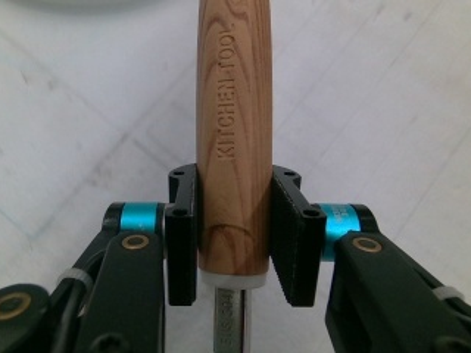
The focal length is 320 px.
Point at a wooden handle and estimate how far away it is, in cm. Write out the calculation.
Position in the image: (233, 128)
Endpoints: (197, 138), (271, 138)
Span in pixels = 271 - 197 = 74 px
Actual span ≈ 2.0 cm
Distance from the camera = focal length × actual span / span in pixels = 320 × 2.0 / 74 = 8.6 cm
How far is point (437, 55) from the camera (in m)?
0.160
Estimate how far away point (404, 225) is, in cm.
14.0
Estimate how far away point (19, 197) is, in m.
0.142
